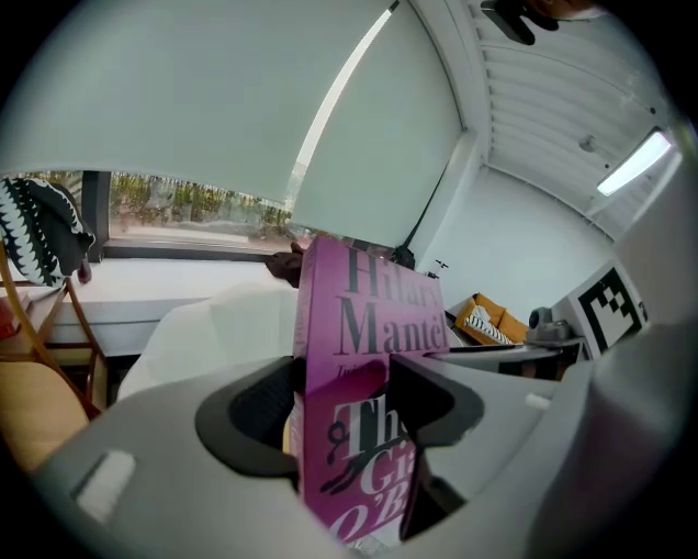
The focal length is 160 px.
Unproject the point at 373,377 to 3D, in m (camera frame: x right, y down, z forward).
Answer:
(0.016, 0.062, 0.096)

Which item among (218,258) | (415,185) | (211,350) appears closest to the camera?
(211,350)

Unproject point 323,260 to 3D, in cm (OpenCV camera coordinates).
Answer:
(-1.6, -1.2, 10.1)

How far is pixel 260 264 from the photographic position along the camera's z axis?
0.853m

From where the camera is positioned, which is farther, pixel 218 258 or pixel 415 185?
pixel 415 185

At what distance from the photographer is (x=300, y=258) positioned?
32.62 inches

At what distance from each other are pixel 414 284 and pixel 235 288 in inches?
22.61

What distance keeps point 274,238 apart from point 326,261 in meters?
1.001

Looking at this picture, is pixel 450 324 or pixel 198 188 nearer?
pixel 198 188

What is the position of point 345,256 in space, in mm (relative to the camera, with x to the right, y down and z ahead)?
(-3, -15, 108)

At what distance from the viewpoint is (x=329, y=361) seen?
86 mm

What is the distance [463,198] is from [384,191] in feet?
5.990

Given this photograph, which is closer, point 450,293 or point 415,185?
point 415,185

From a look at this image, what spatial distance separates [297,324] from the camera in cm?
9.8

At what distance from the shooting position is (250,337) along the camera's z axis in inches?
18.83

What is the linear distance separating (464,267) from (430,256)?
83.6 cm

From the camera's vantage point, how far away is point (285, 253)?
0.845m

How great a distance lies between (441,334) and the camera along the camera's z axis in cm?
13.2

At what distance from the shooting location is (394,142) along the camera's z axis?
92.3 centimetres

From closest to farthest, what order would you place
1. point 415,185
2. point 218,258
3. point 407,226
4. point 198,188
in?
point 198,188, point 218,258, point 415,185, point 407,226

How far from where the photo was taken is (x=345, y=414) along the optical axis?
81 mm

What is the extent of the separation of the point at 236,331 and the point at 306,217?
61.7 centimetres

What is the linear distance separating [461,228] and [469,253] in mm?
434
